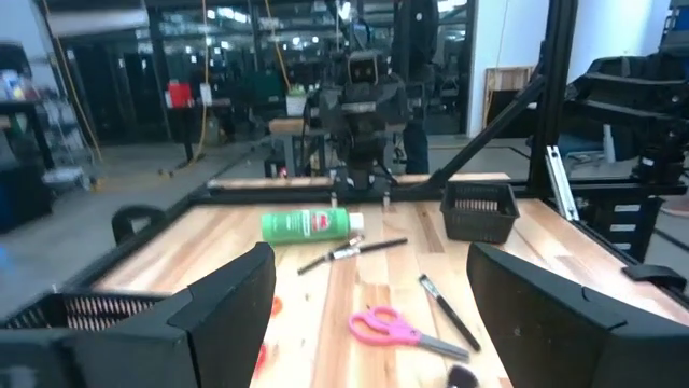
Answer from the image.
Which is the more faraway one, pixel [206, 332] or pixel [448, 309]?
A) pixel [448, 309]
B) pixel [206, 332]
A)
Which of the two, pixel [291, 99] or pixel [659, 308], is further from the camera?
A) pixel [291, 99]
B) pixel [659, 308]
A)
Tell me the distance from the viewpoint to pixel [291, 53].
A) 3596 millimeters
B) 6122 millimeters
C) 2112 millimeters
D) 10422 millimeters
A)
Kindly provide the distance between pixel [448, 309] and pixel [340, 327].
A) 67 millimeters
B) 218 millimeters
C) 121 millimeters
C)
Give the 3D distance separating pixel [206, 332] and pixel [291, 99].
A) 2047 millimeters
B) 7509 millimeters
C) 3920 millimeters
D) 1068 millimeters
A)
what is distance between pixel [659, 308] and pixel [222, 125]
A) 2316 millimeters
B) 6814 millimeters
C) 3973 millimeters
C)
Depth to pixel [222, 125], please.
A) 5381 millimeters
B) 10561 millimeters
C) 7539 millimeters
D) 3841 millimeters
D)
